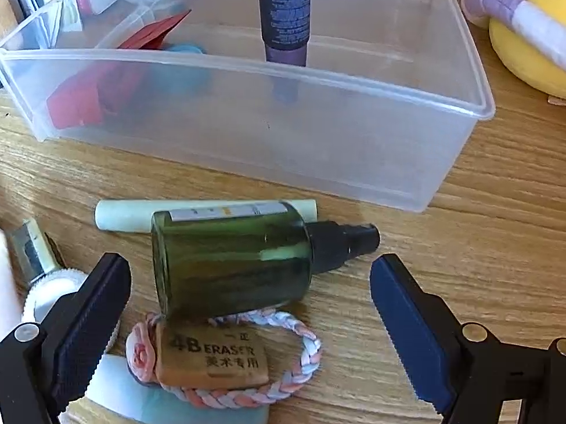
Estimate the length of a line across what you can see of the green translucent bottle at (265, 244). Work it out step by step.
True span: about 3.8 cm
Edge pixels: (262, 203), (270, 305)
Span in the image = sqrt((270 - 262)^2 + (305 - 203)^2) = 102 px
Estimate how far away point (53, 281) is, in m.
0.130
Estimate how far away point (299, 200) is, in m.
0.163
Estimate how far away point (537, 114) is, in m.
0.204
